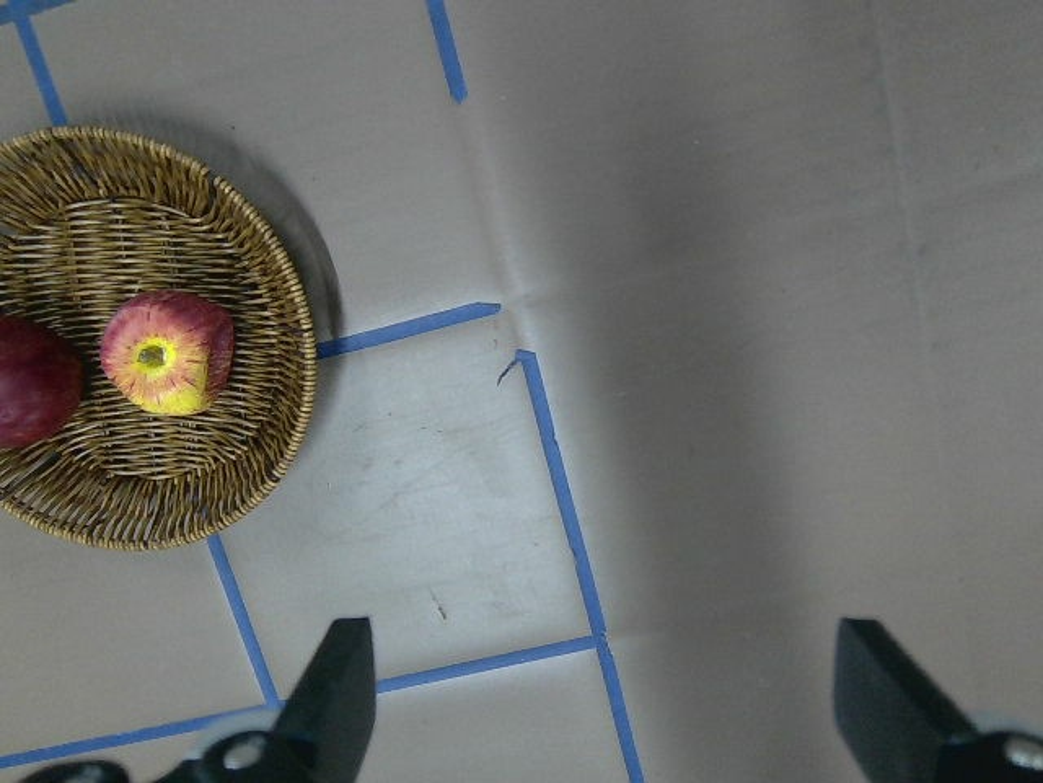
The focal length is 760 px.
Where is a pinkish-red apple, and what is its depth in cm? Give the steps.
Location: (168, 341)
Endpoints: (167, 291), (167, 413)
Size in the image = 413 - 291 = 122 px
Real size ~ 6.9 cm
Distance from the camera = focal length * real size / size in the image = 760 * 6.9 / 122 = 43.0 cm
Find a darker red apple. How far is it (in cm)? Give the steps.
Location: (41, 371)
Endpoints: (41, 325), (41, 439)
Size in the image = 439 - 325 = 114 px
Real size ~ 6.6 cm
Distance from the camera = focal length * real size / size in the image = 760 * 6.6 / 114 = 44.0 cm
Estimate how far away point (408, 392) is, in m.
0.481
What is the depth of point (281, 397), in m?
0.468
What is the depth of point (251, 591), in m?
0.518
